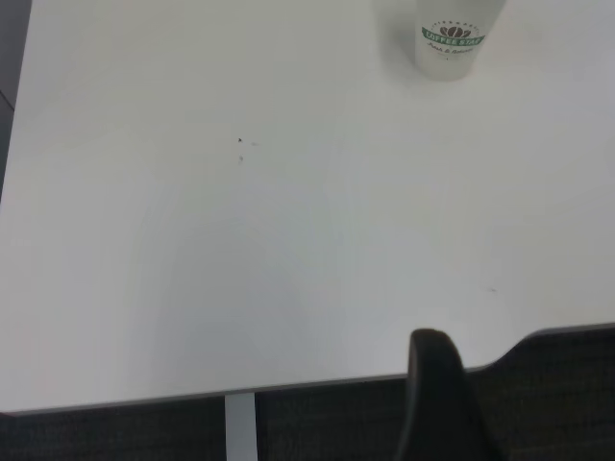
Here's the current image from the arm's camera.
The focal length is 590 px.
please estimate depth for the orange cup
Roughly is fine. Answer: I can't answer that: there isn't an orange cup in the photo.
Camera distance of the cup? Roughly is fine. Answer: Seen from the camera, the cup lies at a depth of 0.53 meters.
